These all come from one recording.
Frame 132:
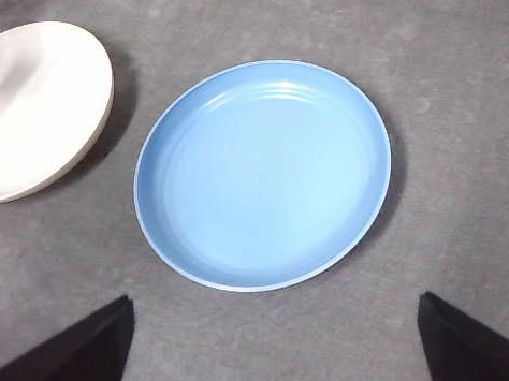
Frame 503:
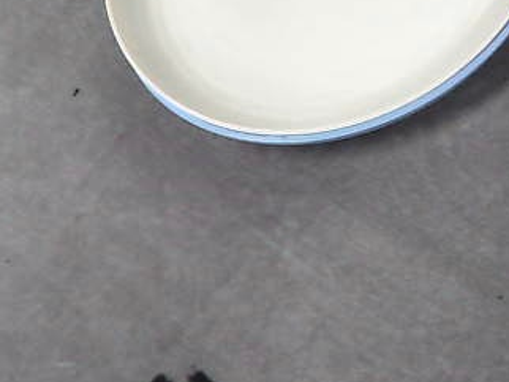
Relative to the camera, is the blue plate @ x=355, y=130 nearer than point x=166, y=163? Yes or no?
Yes.
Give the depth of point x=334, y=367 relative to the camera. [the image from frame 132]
Approximately 317 mm.
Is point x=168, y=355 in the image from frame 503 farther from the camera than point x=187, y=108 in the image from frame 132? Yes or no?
No.
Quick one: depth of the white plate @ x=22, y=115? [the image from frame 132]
Approximately 464 mm.
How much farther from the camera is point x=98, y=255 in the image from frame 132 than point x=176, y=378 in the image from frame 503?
90 mm.
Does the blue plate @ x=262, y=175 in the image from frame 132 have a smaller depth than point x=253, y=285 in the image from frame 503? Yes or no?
No.
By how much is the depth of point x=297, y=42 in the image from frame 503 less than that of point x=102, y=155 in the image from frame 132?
96 mm.
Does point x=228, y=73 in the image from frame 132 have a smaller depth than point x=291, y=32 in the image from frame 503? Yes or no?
No.
